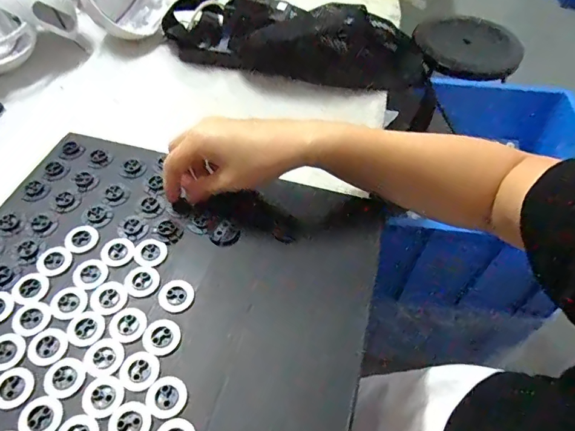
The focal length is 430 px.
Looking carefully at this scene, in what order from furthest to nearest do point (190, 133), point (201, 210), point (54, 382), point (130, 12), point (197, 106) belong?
point (130, 12) > point (197, 106) > point (201, 210) > point (190, 133) > point (54, 382)

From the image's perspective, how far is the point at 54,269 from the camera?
1.216ft

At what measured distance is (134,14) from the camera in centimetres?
59.8

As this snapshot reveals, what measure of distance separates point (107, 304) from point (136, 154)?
17.2 cm

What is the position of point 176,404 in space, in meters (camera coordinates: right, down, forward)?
(-0.081, 0.137, 0.312)

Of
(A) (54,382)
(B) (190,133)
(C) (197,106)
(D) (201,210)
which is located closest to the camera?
(A) (54,382)

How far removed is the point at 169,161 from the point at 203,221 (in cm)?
6.5

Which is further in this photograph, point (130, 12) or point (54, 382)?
point (130, 12)

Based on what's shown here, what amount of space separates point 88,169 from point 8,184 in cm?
8.3

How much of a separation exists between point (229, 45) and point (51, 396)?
434mm

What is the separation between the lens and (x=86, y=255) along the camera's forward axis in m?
0.380

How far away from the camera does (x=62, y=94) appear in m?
0.522

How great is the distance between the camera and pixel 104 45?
57.7 cm

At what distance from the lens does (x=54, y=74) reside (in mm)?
546

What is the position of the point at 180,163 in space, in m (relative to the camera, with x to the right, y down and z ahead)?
(-0.094, -0.046, 0.376)

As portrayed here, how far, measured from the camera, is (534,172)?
1.291 feet

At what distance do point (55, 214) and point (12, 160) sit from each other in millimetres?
111

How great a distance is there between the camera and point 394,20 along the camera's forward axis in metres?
0.679

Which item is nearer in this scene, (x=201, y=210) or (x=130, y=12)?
(x=201, y=210)

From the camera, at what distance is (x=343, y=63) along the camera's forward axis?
21.18 inches

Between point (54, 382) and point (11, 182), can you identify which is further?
point (11, 182)

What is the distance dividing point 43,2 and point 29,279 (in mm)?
348

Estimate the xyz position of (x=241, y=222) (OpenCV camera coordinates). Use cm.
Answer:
(-4.4, 0.7, 40.3)
